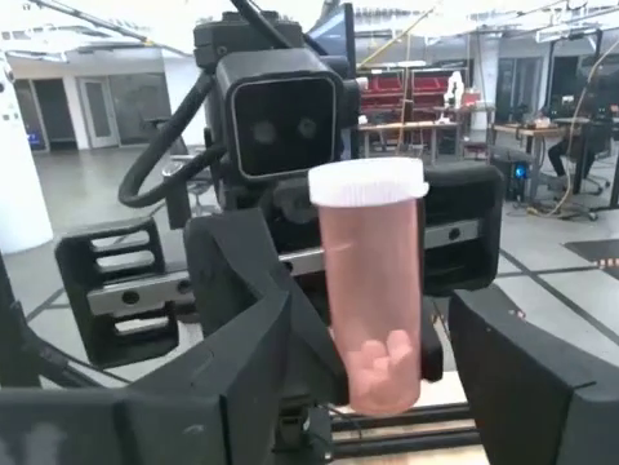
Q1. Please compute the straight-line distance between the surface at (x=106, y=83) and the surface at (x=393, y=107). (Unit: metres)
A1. 3.59 m

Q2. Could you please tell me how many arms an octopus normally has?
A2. Eight arms.

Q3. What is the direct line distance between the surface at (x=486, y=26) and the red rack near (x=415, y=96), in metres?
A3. 1.18 m

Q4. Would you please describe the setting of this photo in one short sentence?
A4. It is a large indoor workspace with robotic equipment, desks and a pale floor.

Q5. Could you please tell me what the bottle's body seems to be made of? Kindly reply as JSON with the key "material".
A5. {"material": "plastic"}

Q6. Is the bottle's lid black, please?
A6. No, it's white.

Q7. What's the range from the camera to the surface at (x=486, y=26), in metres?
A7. 5.08 m

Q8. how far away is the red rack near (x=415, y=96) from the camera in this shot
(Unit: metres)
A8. 5.36 m

